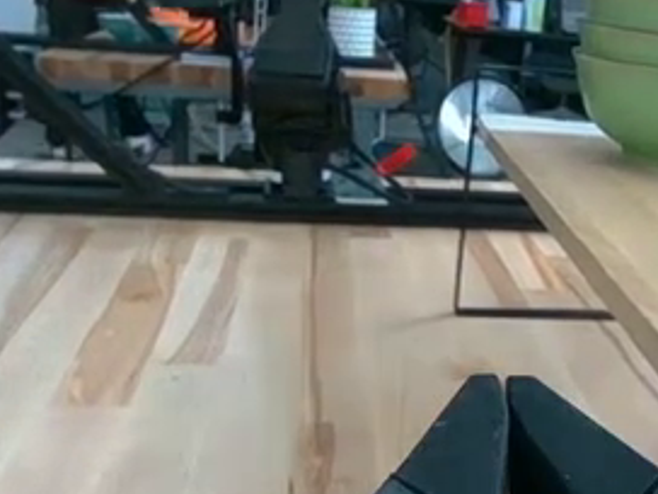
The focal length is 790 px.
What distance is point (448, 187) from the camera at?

80.7 cm

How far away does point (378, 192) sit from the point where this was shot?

78.0 cm

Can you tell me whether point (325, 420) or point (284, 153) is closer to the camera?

point (325, 420)

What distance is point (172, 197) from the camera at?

76.2 cm

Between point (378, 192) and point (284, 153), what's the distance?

10.0 cm

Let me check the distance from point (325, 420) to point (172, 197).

38.1 cm

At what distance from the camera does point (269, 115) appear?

72.9 cm

